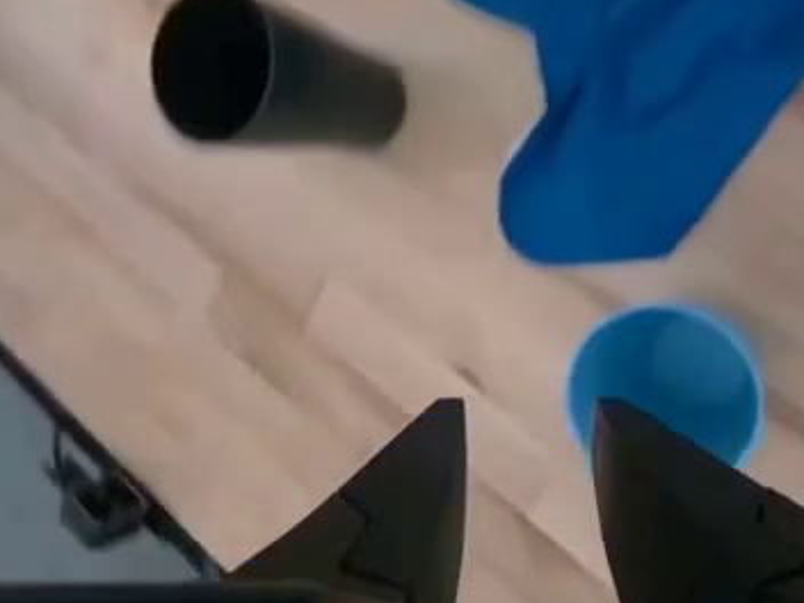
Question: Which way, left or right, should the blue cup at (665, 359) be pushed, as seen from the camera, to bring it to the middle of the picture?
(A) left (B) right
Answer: A

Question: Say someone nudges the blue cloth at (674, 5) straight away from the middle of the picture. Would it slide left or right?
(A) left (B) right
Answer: B

